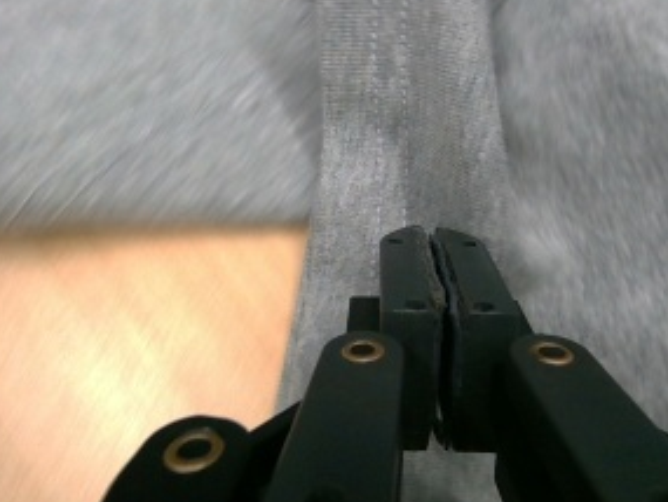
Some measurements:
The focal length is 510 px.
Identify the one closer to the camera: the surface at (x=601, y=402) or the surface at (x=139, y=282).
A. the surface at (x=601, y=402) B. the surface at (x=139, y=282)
A

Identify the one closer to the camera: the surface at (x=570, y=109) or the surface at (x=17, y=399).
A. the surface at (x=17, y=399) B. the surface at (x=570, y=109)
A

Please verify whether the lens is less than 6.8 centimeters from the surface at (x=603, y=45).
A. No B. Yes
A

